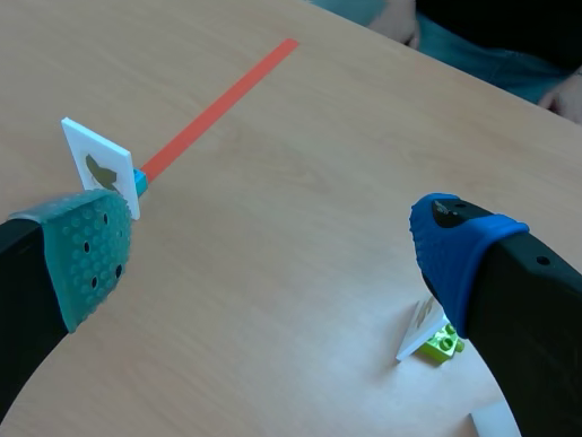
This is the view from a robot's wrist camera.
Compare point (307, 40) with the card at (102, 167): which one is closer to the camera?
Answer:
card at (102, 167)
Compare point (197, 147) with point (275, 411): which one is closer to the camera?
Answer:
point (275, 411)
Compare point (323, 184) with point (559, 354): which one is closer to the camera?
Answer:
point (559, 354)
Compare point (275, 355) with point (538, 86): which one is closer to the camera?
Answer:
point (275, 355)
Measure the straight-line distance from the card at (102, 167) to point (323, 184). (Unit: millimeters) Number only.
Answer:
211
